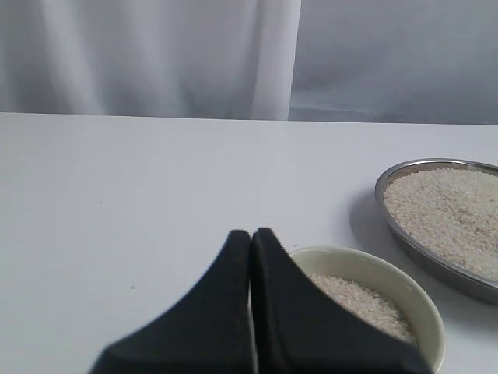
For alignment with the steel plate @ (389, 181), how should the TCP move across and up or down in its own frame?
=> 16.2 centimeters right; 9.7 centimeters down
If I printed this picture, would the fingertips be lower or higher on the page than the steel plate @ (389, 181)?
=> lower
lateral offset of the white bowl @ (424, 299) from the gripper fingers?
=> 12.6 centimeters right
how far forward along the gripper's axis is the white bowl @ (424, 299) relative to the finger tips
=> 12.8 centimeters
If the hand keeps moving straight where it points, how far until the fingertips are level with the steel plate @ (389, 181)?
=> 30.9 centimeters
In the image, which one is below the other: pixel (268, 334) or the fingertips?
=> pixel (268, 334)
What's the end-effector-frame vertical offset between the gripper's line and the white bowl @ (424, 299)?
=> 11.4 centimeters down
